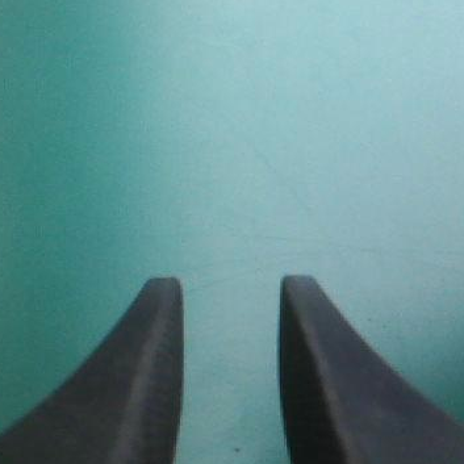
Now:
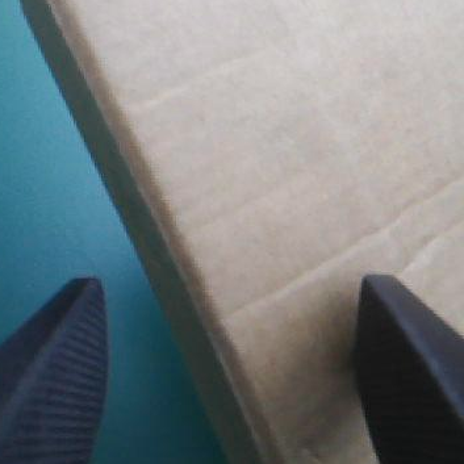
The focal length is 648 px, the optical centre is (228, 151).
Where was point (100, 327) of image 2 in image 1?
on the gripper
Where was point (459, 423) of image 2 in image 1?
on the gripper
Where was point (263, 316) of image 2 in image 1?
out of view
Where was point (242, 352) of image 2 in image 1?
out of view
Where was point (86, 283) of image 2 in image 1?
on the gripper
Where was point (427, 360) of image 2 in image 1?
on the gripper
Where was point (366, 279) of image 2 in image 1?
on the gripper
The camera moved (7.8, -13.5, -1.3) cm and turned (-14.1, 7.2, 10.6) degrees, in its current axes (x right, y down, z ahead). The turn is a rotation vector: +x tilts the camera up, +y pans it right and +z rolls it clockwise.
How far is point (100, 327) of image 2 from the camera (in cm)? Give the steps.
Match in image 1: it moves with the camera, so can't triangulate
Estimated depth ≈ 11.5 cm
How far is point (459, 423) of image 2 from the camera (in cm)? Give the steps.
Match in image 1: it moves with the camera, so can't triangulate
Estimated depth ≈ 7.3 cm
